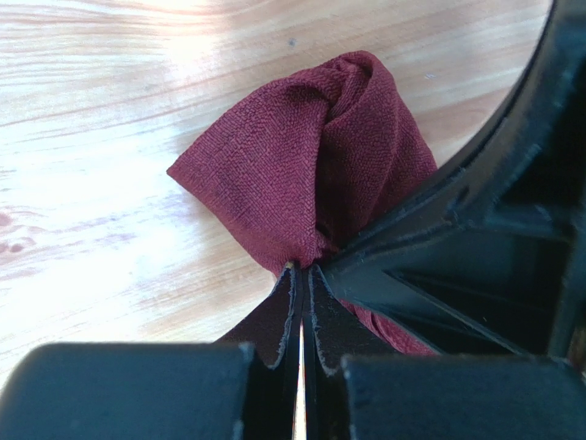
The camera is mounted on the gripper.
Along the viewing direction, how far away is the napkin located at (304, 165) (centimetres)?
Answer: 12.9cm.
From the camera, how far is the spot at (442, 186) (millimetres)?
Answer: 102mm.
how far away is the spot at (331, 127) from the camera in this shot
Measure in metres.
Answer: 0.129m.
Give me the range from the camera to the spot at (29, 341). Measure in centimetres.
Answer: 15.7cm.
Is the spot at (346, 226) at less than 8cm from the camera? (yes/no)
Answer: No.
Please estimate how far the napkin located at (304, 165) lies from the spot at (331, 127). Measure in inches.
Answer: 0.6in.
